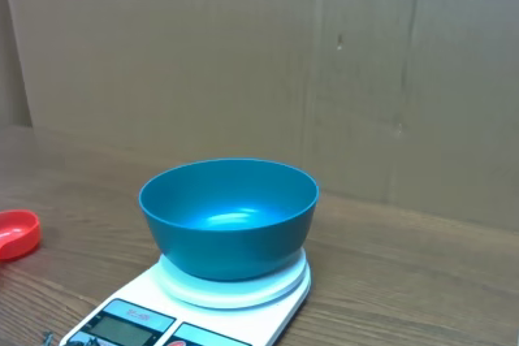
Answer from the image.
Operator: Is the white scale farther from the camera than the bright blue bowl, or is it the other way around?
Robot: the bright blue bowl
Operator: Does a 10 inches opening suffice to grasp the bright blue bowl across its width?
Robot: yes
